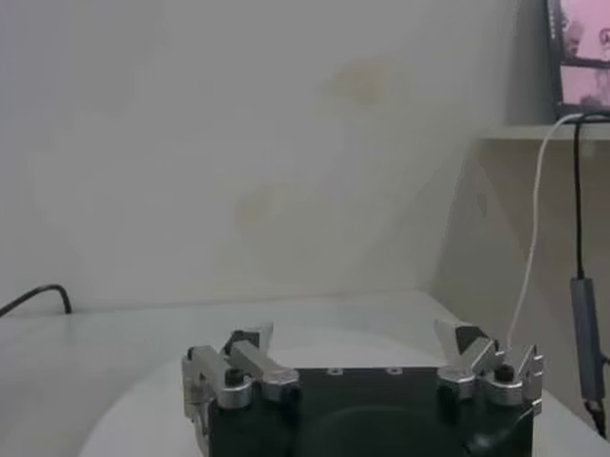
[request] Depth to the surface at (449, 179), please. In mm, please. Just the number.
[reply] 640
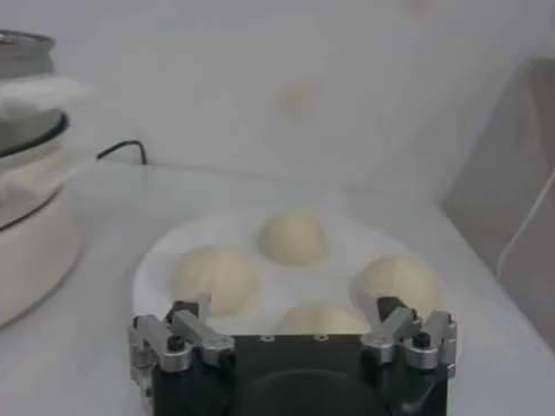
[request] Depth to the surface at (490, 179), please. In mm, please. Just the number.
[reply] 648
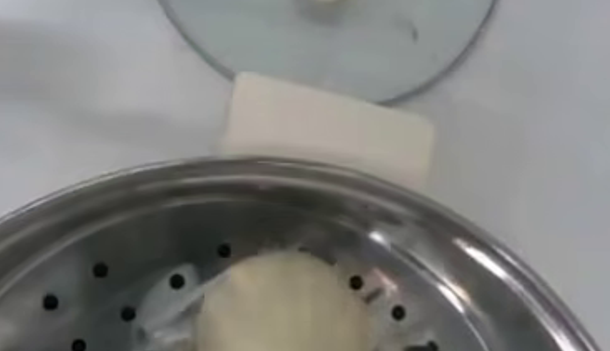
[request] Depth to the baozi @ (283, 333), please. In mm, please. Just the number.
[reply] 234
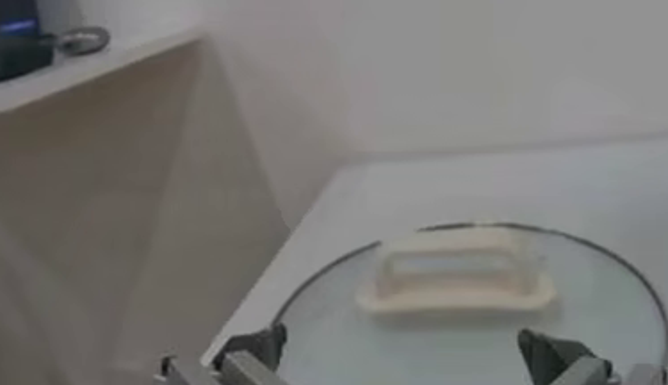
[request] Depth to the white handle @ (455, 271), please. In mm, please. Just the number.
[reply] 400
